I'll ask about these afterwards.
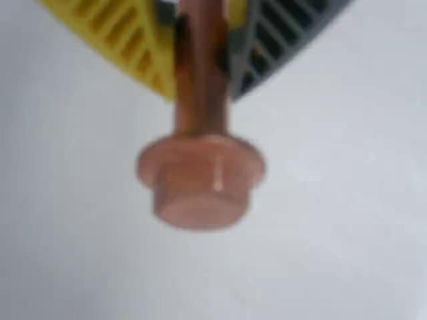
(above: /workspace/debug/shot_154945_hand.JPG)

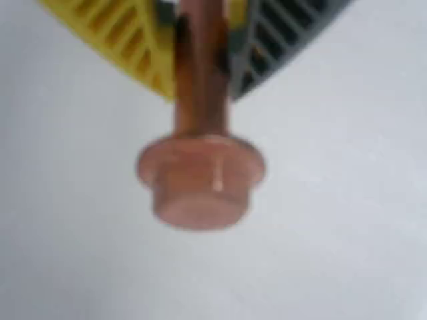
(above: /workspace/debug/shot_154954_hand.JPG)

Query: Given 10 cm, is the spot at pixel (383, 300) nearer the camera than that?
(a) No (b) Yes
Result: (a)
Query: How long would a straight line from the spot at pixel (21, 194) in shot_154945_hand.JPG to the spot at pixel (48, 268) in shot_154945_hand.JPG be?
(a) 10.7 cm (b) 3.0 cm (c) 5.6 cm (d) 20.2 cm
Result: (c)
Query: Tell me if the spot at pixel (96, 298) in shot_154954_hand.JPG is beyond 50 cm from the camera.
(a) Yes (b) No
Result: (b)
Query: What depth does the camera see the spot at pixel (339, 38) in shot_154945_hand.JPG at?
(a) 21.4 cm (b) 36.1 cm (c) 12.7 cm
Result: (a)
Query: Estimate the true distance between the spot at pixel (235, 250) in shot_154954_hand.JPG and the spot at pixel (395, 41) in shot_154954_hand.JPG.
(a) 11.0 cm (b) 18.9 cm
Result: (b)
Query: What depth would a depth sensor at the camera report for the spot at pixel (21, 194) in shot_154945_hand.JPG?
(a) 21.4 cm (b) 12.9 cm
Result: (a)
